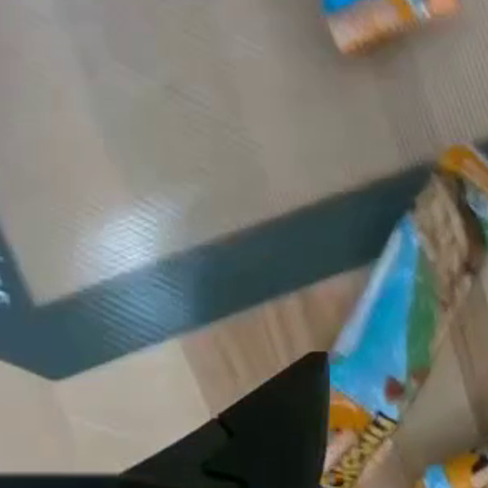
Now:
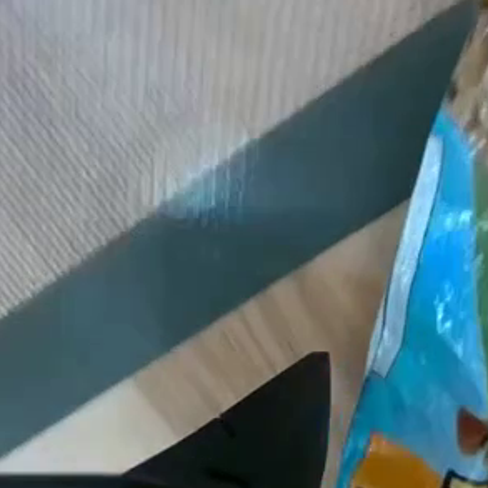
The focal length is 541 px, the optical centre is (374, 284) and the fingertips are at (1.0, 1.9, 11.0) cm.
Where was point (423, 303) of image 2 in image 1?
[378, 317]
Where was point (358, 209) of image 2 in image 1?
[345, 259]
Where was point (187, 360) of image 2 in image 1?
[217, 332]
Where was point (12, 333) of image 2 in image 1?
[106, 294]
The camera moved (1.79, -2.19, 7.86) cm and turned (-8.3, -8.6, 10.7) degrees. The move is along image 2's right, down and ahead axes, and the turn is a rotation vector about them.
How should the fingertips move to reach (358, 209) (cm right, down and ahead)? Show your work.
Match in image 1: (345, 259)
Lens distortion: small
With the camera's turn undone = (345, 259) rotated by (8.3, 8.6, -10.7) degrees = (415, 178)
Disparity in x = 415 − 358 = 57 px
Pixels from centre = 415 − 374 = 41 px
Depth = (focal length × move right − pixels from centre × move ahead) ÷ disparity = (541 × 1.79 − 41 × 7.86) ÷ 57 = (968.39 − 322.26) ÷ 57 = 646.13 ÷ 57 = 11.3 cm
Right of the camera = (x − centre x) × depth ÷ focal length = (358 − 374) × 11.3 ÷ 541 = -0.3 cm
Down from the camera = (y − centre y) × depth ÷ focal length = (209 − 284) × 11.3 ÷ 541 = -1.6 cm
Offset = (right, down, depth) − fingertips = (-0.3, -1.6, 11.3) − (1.0, 1.9, 11.0) = (-1.3, -3.5, 0.3) cm
Is that point where the fingertips would close? no
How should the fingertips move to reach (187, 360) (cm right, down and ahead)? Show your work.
Match in image 1: (217, 332)
Lens distortion: small
With the camera's turn undone = (217, 332) rotated by (8.3, 8.6, -10.7) degrees = (306, 273)
Disparity in x = 306 − 187 = 119 px
Pixels from centre = 306 − 374 = -68 px
Depth = (focal length × move right − pixels from centre × move ahead) ÷ disparity = (541 × 1.79 − (-68) × 7.86) ÷ 119 = (968.39 − (-534.48)) ÷ 119 = 1502.87 ÷ 119 = 12.6 cm
Right of the camera = (x − centre x) × depth ÷ focal length = (187 − 374) × 12.6 ÷ 541 = -4.4 cm
Down from the camera = (y − centre y) × depth ÷ focal length = (360 − 284) × 12.6 ÷ 541 = 1.8 cm
Offset = (right, down, depth) − fingertips = (-4.4, 1.8, 12.6) − (1.0, 1.9, 11.0) = (-5.4, -0.1, 1.6) cm
Is that point where the fingertips would close? no
